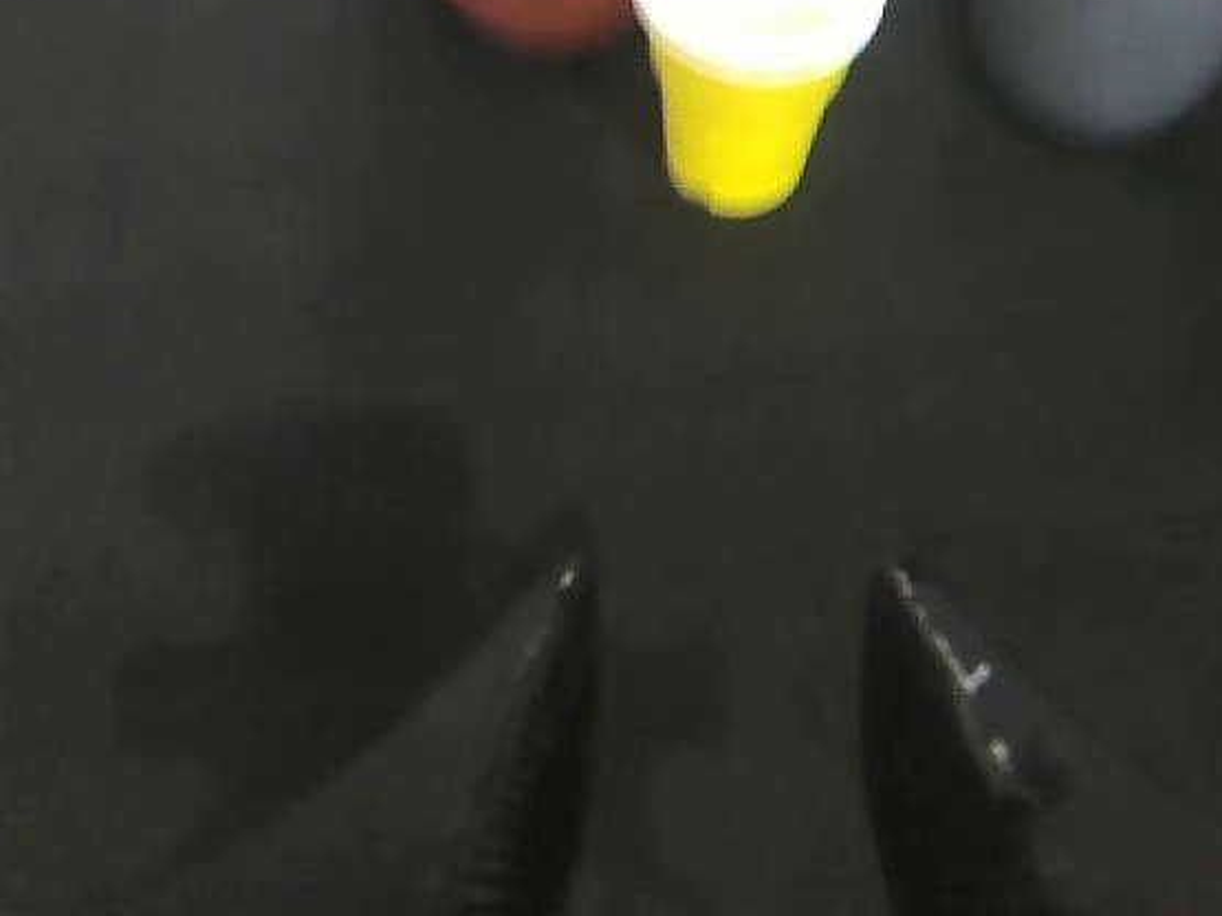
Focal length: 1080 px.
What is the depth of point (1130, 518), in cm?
31.8
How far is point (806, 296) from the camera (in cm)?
34.7
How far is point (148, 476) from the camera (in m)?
0.305
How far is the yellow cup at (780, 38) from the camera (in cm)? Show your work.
Physical span: about 6.2 cm
Endpoints: (646, 38), (870, 38)
Span in the image = 870 - 646 = 224 px
Depth = focal length * physical span / span in the image = 1080 * 6.2 / 224 = 29.9 cm
